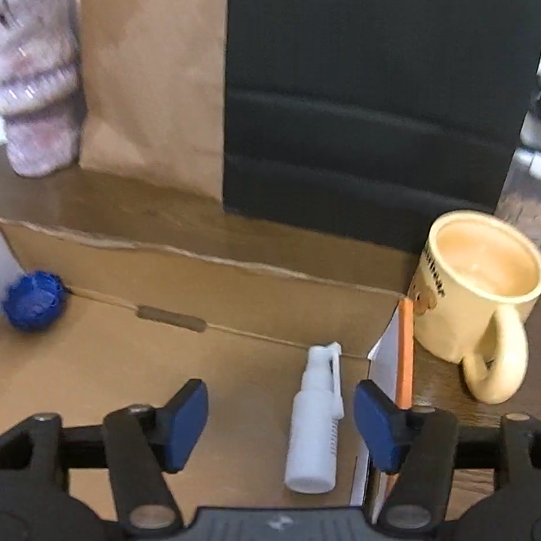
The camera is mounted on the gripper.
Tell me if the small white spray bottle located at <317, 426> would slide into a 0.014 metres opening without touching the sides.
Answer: no
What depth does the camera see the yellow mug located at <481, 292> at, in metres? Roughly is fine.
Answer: 0.26 metres
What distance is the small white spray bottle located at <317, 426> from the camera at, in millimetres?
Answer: 233 millimetres
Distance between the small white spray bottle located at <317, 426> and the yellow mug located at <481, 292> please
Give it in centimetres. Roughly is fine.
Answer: 13 centimetres
